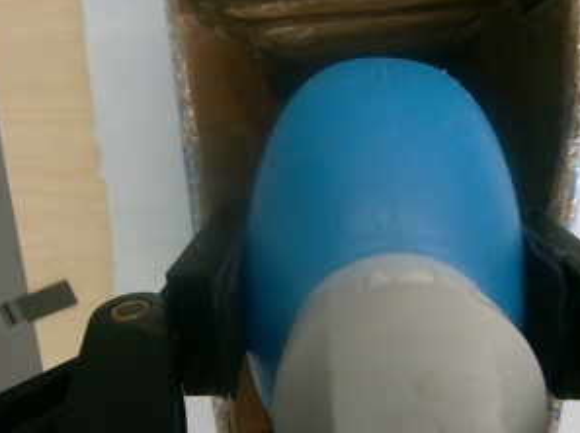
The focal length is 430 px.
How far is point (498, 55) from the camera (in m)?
0.15
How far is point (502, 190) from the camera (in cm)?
8.6
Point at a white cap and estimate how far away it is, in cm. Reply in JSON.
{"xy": [409, 359], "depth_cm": 5.1}
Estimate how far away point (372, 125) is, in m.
0.08
